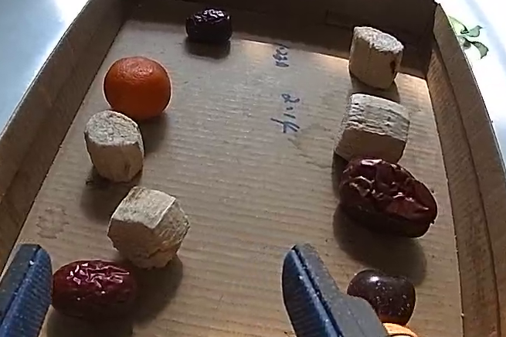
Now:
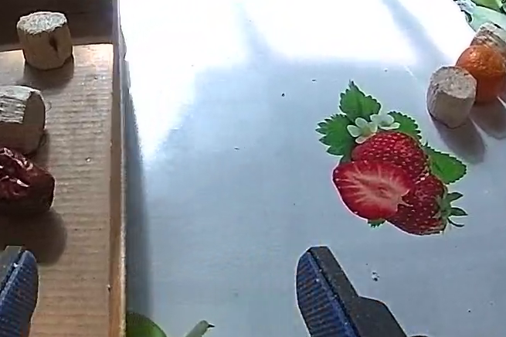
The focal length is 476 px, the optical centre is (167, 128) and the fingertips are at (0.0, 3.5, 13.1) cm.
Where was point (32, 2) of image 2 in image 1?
[348, 13]
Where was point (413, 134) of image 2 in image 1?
out of view
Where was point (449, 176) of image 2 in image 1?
out of view
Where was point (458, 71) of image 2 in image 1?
out of view
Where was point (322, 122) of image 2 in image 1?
out of view
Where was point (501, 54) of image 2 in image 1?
out of view
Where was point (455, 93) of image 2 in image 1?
out of view
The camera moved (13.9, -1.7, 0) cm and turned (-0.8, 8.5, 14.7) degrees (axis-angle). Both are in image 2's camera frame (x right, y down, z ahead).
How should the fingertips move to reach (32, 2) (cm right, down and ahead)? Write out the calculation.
Match in image 1: (348, 13)
Lens distortion: too large to triangulate
Depth by eye: about 29.1 cm
Right of the camera: about -8.7 cm
Down from the camera: about -8.1 cm
From the fingertips = (right, down, depth) - fingertips = (-8.7, -8.1, 29.1) - (0.0, 3.5, 13.1) = (-8.7, -11.6, 16.0) cm
Between the fingers? no
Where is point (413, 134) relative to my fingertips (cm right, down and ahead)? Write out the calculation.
Match in image 1: out of view, so can't triangulate
Depth by eye: about 22.6 cm
Right of the camera: about 12.9 cm
Down from the camera: about 0.4 cm
From the fingertips = (right, down, depth) - fingertips = (12.9, 0.4, 22.6) - (0.0, 3.5, 13.1) = (12.9, -3.1, 9.5) cm
Between the fingers? no
